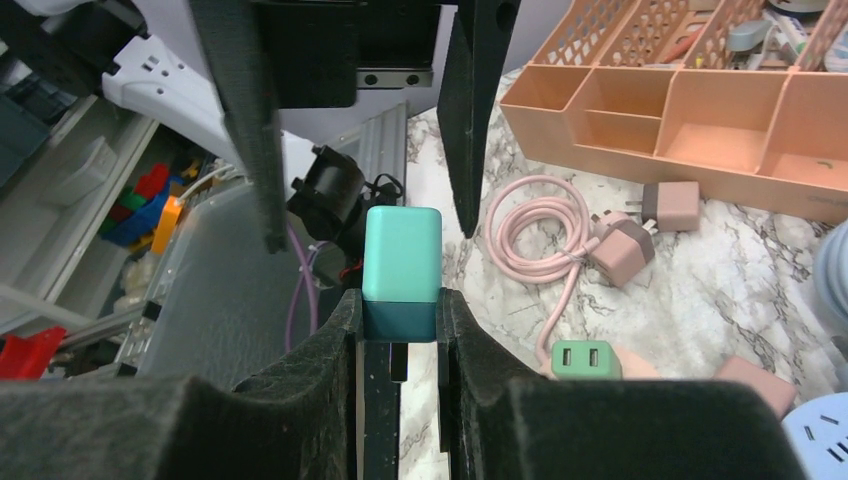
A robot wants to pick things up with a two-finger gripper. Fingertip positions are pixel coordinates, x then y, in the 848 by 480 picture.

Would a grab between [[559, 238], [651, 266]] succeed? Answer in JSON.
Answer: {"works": true}

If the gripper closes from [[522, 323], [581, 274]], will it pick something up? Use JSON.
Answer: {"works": false, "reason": "slips"}

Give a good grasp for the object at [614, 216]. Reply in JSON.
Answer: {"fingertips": [[558, 238], [647, 271]]}

